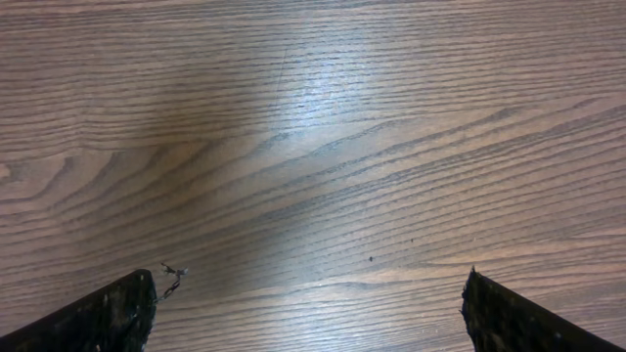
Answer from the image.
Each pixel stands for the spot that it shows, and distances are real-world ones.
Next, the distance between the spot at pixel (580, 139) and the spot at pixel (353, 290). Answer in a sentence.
The segment joining the spot at pixel (580, 139) and the spot at pixel (353, 290) has a length of 9.1in.
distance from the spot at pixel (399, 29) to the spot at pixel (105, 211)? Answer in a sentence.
A straight line from the spot at pixel (399, 29) to the spot at pixel (105, 211) would be 9.8in long.
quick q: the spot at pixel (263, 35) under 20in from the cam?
yes
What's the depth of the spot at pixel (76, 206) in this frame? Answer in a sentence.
Along the camera's viewing axis, the spot at pixel (76, 206) is 8.7in out.
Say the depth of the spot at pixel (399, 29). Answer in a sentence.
From where the picture was taken, the spot at pixel (399, 29) is about 9.1in away.
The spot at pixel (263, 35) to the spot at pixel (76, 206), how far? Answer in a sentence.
The Euclidean distance from the spot at pixel (263, 35) to the spot at pixel (76, 206) measures 7.0in.
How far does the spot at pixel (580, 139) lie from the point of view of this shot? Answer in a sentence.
The camera sees the spot at pixel (580, 139) at a depth of 10.5in.
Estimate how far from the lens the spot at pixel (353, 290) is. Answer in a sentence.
The spot at pixel (353, 290) lies at roughly 10.3in from the camera.
